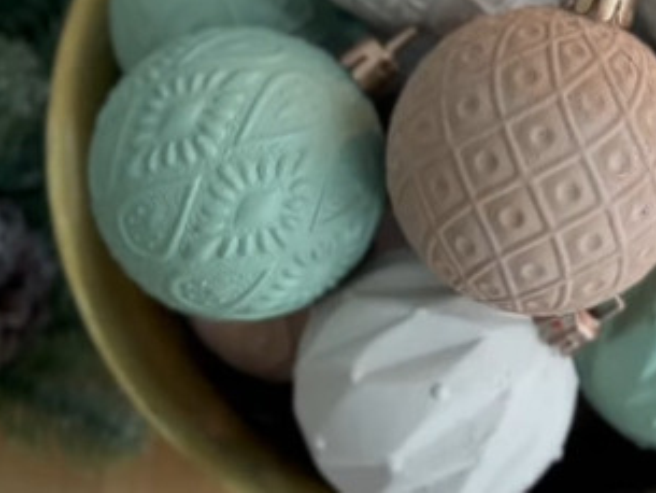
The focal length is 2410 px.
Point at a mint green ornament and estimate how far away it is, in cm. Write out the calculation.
Location: (237, 173)
Edge pixels: (91, 196), (383, 149)
Apparent span = √((383 - 91)² + (196 - 149)²) = 296 px
Real span ≈ 6.3 cm
Distance from the camera = focal length · real span / apparent span = 2410 · 6.3 / 296 = 51.3 cm
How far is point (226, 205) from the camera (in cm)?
50.9
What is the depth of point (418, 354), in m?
0.517
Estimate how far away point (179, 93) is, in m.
0.518
